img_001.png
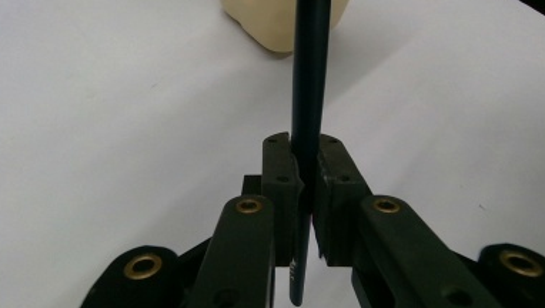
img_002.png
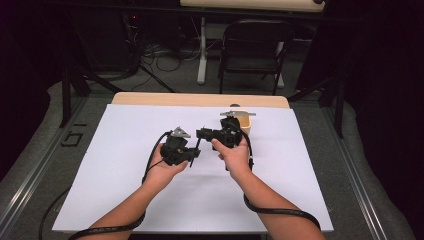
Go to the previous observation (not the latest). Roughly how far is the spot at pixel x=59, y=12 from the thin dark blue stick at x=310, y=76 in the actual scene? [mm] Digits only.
241
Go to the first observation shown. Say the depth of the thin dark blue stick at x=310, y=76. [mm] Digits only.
86
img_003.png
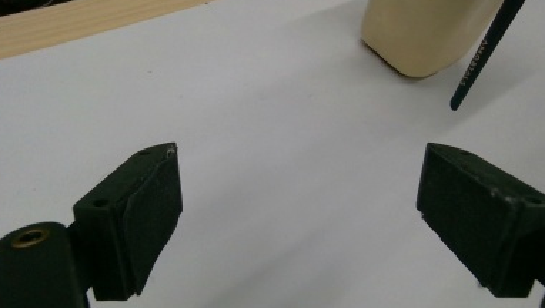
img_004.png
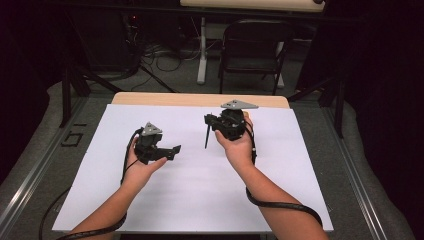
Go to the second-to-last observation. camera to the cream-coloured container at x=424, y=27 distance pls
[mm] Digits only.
235
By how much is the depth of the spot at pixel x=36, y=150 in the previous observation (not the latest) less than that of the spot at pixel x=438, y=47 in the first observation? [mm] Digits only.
72
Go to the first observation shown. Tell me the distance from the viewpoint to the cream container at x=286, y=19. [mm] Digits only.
212
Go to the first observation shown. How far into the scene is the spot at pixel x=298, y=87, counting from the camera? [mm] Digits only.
89
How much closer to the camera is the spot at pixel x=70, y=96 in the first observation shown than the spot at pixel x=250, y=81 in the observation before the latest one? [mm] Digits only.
62
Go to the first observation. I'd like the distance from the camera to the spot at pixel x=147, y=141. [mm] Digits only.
196
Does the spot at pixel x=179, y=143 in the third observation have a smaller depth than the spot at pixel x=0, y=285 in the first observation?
no
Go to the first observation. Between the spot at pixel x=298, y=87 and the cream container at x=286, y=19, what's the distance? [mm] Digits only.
143
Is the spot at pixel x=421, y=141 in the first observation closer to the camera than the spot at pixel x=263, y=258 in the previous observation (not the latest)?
no
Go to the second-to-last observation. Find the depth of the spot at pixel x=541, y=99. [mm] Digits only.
275
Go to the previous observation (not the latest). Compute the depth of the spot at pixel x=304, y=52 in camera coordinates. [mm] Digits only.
292
